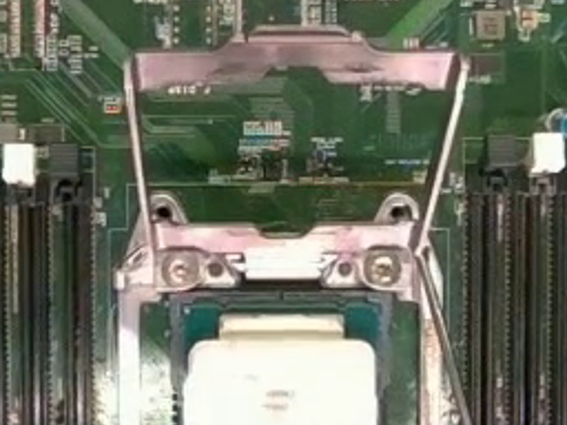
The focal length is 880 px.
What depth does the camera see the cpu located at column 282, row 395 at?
20.4 cm
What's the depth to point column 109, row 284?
20.7 cm
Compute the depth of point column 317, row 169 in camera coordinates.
20.8 cm
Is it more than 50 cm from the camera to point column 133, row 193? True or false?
False
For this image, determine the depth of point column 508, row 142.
19.3 cm
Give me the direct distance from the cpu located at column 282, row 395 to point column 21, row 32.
10.4 cm
